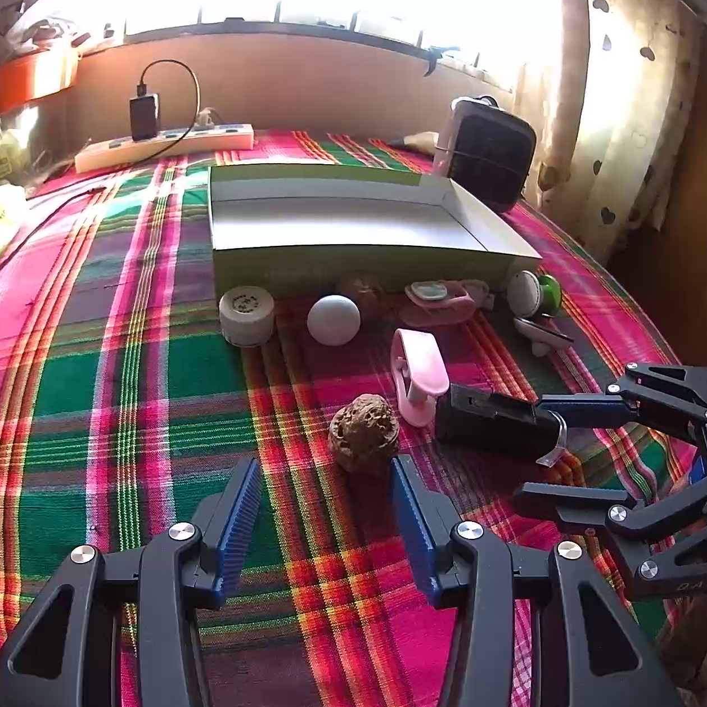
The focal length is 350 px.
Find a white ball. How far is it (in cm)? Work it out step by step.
Position in the image: (333, 320)
Edges: (315, 339), (353, 301)
Size in pixels = √((353 - 315)² + (339 - 301)²) = 54 px
Real size ≈ 2.6 cm
Distance from the camera = focal length · real size / size in pixels = 350 · 2.6 / 54 = 16.9 cm
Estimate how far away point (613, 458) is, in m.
0.154
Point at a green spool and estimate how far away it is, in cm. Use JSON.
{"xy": [535, 292], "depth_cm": 20.1}
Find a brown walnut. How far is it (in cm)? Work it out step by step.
Position in the image: (364, 424)
Edges: (360, 472), (367, 393)
Size in pixels = √((367 - 360)² + (472 - 393)²) = 79 px
Real size ≈ 2.9 cm
Distance from the camera = focal length · real size / size in pixels = 350 · 2.9 / 79 = 12.8 cm
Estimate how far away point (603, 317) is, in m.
0.261
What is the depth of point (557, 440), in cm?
13.4
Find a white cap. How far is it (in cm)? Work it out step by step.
Position in the image: (246, 316)
Edges: (219, 316), (274, 316)
Size in pixels = 274 - 219 = 55 px
Real size ≈ 2.6 cm
Distance from the camera = focal length · real size / size in pixels = 350 · 2.6 / 55 = 16.5 cm
